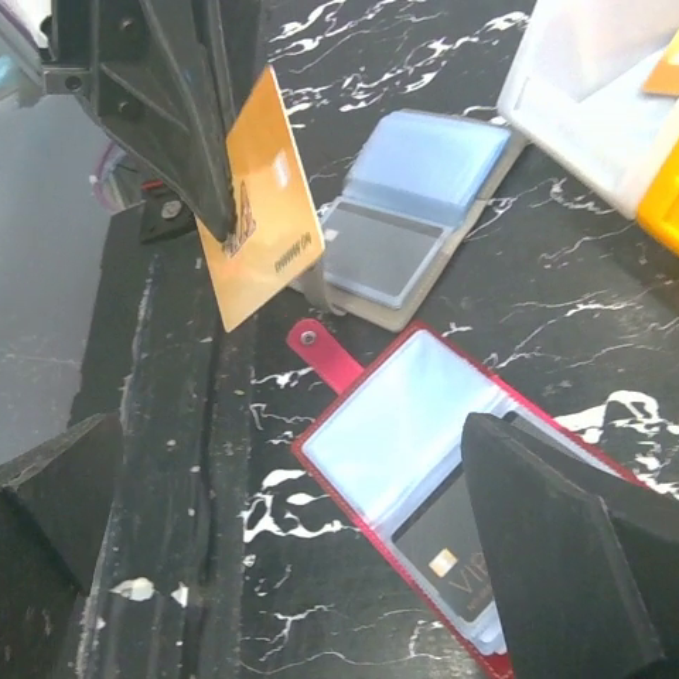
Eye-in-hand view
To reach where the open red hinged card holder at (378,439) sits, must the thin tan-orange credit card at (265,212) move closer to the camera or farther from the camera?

farther

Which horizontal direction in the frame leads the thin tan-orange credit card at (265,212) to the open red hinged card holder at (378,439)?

right

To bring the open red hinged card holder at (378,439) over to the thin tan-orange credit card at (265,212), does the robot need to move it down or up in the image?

up

